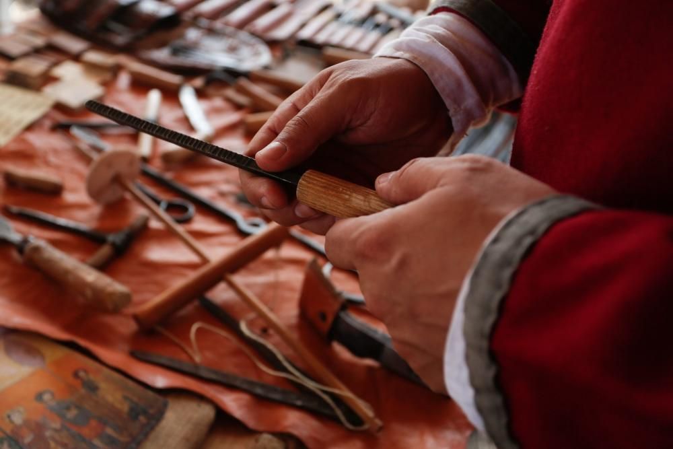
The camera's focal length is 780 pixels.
The span of the wooden stick seen at (261, 309) from edge to edge is 10 millimeters.
In the comparison between the wooden stick seen at (261, 309) and the scissors seen at (165, 205), the closer to the camera is the wooden stick.
By my estimate, the metal tool seen at (299, 179) is 589 millimeters from the camera.
